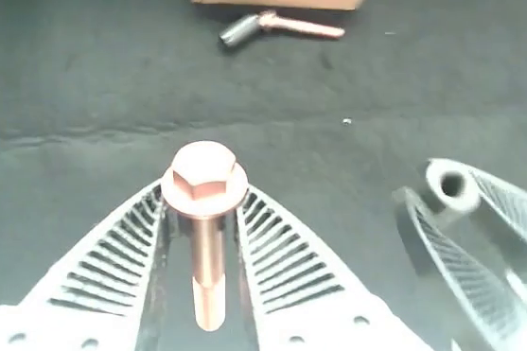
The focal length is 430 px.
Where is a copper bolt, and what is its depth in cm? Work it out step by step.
Pixel: (271, 21)
Opposite edges: (259, 19), (343, 29)
Size in the image = sqrt((343 - 259)**2 + (29 - 19)**2) = 85 px
True size ~ 8.1 cm
Depth = focal length * true size / size in the image = 430 * 8.1 / 85 = 41.0 cm
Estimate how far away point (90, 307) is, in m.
0.080
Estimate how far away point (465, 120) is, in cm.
38.6
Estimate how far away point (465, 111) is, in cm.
38.9
